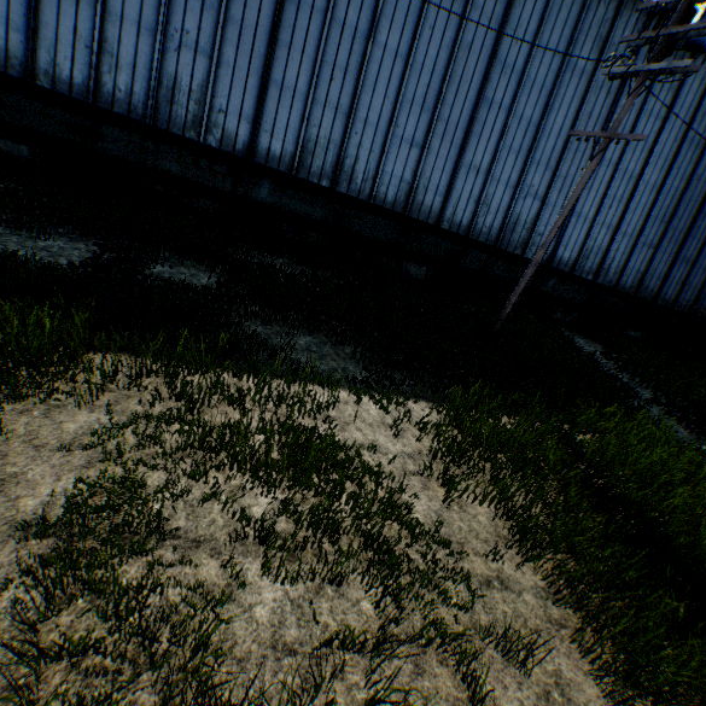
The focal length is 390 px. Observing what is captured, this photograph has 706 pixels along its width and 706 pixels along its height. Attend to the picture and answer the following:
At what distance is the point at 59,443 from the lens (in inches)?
152

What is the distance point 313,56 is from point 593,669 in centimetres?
1522

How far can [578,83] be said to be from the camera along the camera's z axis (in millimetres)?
15063

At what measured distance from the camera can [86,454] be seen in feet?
12.7

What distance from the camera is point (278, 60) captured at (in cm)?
1183

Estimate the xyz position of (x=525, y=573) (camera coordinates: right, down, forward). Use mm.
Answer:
(2034, 2626, 4570)

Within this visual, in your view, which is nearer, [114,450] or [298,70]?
[114,450]

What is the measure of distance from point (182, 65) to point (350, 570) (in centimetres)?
1362

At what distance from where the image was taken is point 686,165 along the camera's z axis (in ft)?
58.6

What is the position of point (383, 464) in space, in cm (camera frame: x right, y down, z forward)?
(41, 156, 537)

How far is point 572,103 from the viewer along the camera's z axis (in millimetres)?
15226

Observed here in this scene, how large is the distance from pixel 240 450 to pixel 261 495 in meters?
0.57

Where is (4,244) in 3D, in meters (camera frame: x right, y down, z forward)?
(-6.37, -1.97, 6.92)

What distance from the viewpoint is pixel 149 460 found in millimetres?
4076

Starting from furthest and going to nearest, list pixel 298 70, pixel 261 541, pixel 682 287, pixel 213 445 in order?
1. pixel 682 287
2. pixel 298 70
3. pixel 213 445
4. pixel 261 541

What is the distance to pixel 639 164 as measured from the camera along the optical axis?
1705 cm

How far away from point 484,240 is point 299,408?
43.3 feet

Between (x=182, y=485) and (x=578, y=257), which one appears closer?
(x=182, y=485)

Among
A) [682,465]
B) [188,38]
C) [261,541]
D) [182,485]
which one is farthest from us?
[188,38]

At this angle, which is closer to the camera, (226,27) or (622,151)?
(226,27)

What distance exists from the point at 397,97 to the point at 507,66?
4.32 metres

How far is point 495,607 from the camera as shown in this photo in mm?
4027

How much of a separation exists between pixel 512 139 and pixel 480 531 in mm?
15028
